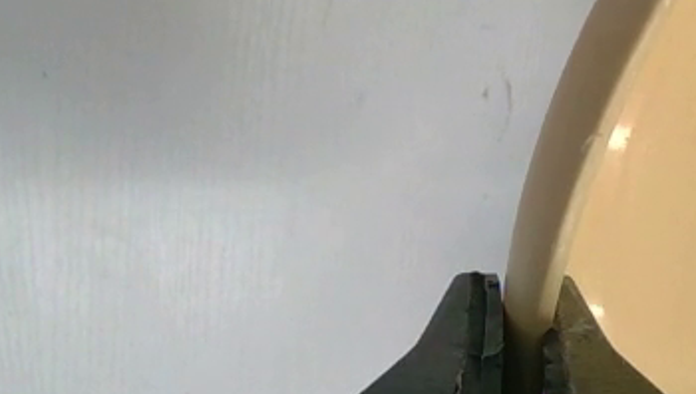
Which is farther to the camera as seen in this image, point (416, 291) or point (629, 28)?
point (416, 291)

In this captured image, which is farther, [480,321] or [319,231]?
[319,231]

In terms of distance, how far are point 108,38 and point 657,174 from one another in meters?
0.283

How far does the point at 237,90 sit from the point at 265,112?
18mm

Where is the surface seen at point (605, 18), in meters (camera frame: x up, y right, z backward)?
(0.023, 0.032, -0.105)

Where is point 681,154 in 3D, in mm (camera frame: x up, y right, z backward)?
(8, 60, -150)

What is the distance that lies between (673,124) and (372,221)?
1.074 ft

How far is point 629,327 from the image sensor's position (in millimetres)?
160

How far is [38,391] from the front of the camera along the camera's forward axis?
0.413 m

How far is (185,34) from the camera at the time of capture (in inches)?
15.49

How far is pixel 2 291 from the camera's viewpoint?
0.392m

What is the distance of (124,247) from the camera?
410mm

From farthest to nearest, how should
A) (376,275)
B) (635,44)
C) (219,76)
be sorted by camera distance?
1. (376,275)
2. (219,76)
3. (635,44)

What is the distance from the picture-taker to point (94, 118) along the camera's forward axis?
1.270 ft

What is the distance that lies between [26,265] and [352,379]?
0.183m

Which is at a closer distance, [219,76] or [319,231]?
[219,76]

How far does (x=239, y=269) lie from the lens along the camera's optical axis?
0.441 metres

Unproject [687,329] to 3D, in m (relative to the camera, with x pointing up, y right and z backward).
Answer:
(-0.028, 0.071, -0.172)

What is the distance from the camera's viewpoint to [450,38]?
45.7 cm

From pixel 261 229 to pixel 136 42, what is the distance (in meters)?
0.107

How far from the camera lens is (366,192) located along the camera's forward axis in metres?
0.461

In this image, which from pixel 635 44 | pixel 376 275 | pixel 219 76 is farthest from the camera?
pixel 376 275

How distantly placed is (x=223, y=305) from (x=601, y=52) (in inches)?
14.06
